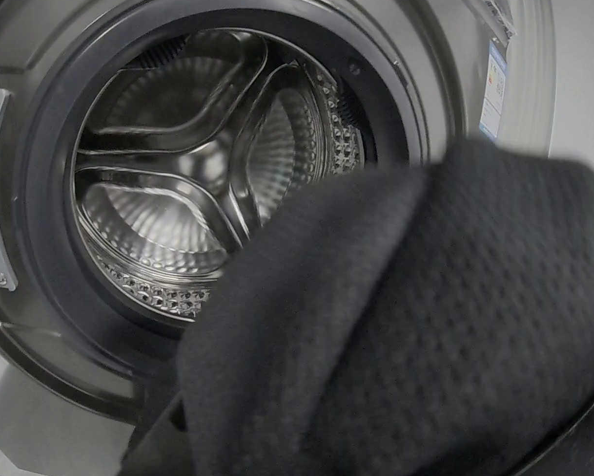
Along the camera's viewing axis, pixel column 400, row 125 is 19cm out.
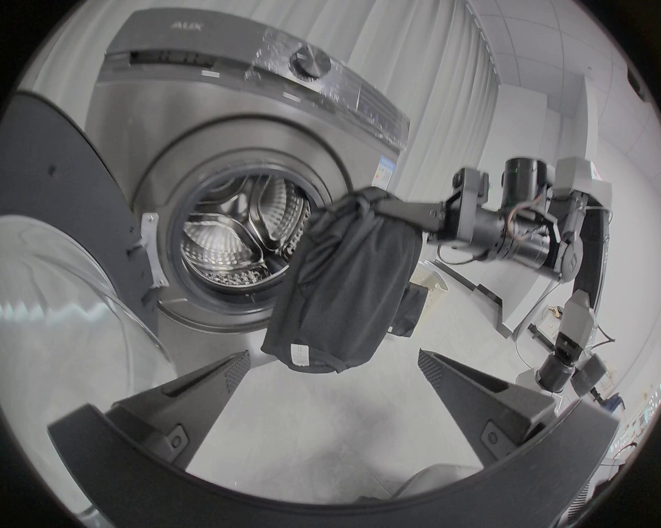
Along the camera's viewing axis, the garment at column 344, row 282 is 18cm out.
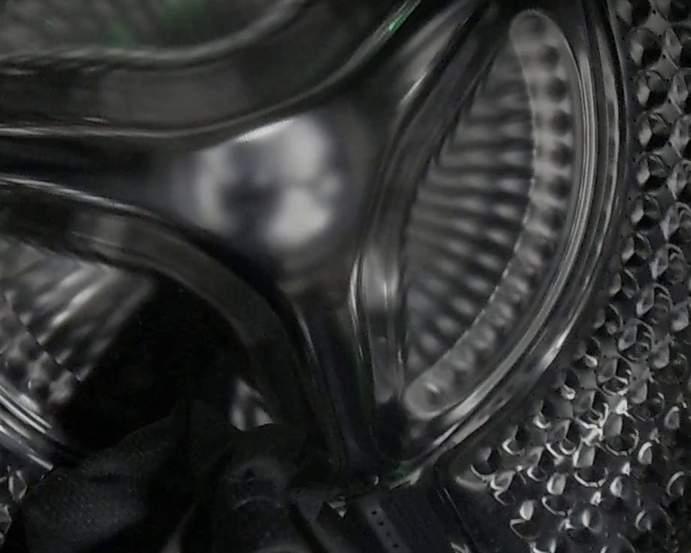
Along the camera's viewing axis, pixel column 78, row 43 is 14cm out.
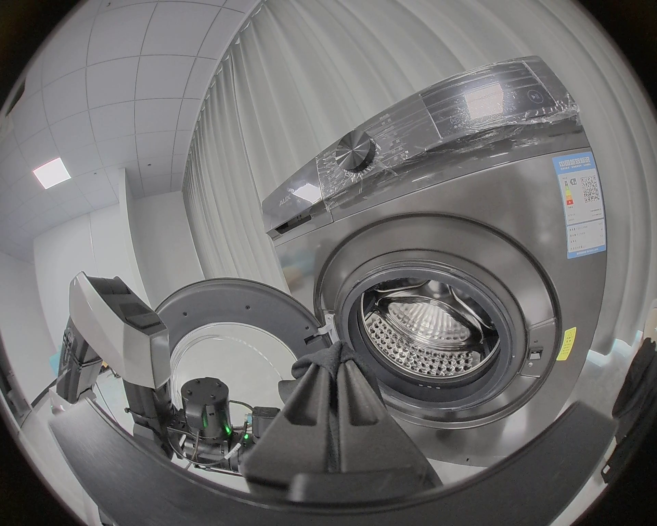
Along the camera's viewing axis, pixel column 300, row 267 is 39cm out.
